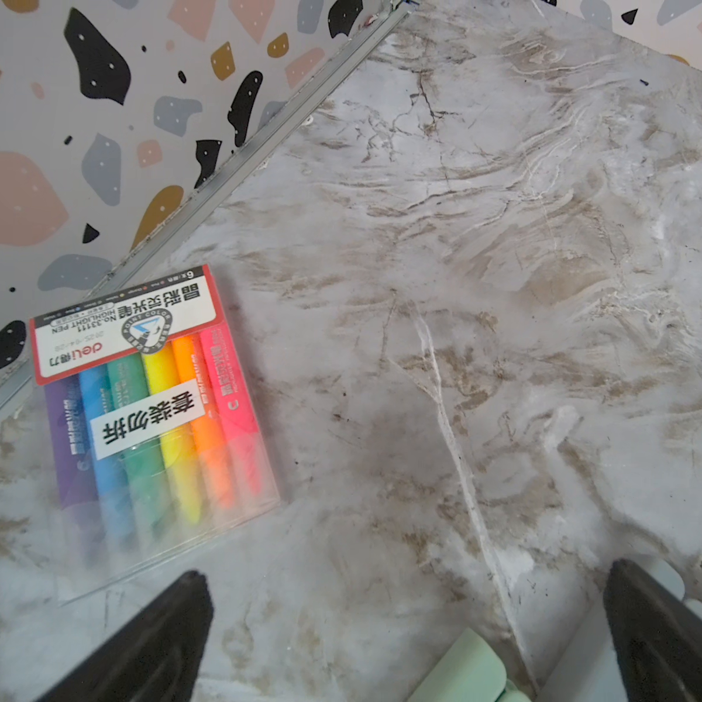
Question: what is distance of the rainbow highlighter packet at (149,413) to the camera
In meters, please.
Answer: 0.194 meters

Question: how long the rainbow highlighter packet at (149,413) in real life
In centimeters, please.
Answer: 13.4 centimeters

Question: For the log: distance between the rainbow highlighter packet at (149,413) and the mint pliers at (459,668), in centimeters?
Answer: 17.6 centimeters

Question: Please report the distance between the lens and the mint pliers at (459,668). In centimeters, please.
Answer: 15.4 centimeters

